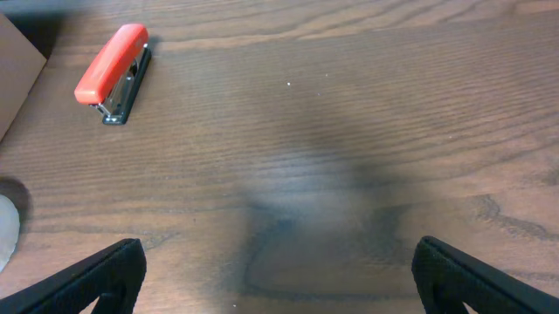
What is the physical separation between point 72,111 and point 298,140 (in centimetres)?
20.4

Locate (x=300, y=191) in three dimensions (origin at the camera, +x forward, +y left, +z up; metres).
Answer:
(0.201, -0.016, -0.025)

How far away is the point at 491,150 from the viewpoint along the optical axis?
208 millimetres

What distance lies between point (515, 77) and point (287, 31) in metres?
0.209

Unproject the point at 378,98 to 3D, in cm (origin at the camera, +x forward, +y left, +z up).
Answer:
(23.8, -8.6, 4.9)

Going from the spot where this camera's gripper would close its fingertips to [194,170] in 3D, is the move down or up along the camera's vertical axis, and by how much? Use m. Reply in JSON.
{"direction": "up", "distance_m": 0.024}

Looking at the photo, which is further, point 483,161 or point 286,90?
point 286,90

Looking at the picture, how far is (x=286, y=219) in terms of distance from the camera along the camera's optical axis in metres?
0.192

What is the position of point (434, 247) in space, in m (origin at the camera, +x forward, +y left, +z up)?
(0.083, -0.047, -0.027)

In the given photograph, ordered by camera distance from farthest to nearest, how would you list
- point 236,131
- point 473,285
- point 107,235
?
point 236,131
point 107,235
point 473,285

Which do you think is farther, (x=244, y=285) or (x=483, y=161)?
(x=483, y=161)

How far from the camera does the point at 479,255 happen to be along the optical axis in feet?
0.568

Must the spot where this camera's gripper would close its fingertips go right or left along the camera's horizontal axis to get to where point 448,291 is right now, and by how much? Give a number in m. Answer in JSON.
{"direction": "right", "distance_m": 0.045}

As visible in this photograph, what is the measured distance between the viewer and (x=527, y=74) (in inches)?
9.53

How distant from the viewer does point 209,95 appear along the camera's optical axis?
25.1 centimetres

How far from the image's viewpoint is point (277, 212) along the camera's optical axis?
19.4 centimetres

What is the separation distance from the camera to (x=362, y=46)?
10.68 inches

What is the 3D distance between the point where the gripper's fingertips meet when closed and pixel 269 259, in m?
0.090

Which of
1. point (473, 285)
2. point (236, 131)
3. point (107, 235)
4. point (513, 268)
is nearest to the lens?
point (473, 285)

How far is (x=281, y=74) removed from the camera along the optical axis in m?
0.259

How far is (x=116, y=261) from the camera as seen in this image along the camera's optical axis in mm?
83

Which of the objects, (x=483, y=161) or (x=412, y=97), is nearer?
(x=483, y=161)

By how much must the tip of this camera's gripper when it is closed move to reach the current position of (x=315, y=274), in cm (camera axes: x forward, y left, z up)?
(7.9, -2.4, -3.8)

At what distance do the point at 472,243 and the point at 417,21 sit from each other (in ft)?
0.725

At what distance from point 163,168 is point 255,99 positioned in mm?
94

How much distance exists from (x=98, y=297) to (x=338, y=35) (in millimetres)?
281

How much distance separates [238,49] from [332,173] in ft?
0.522
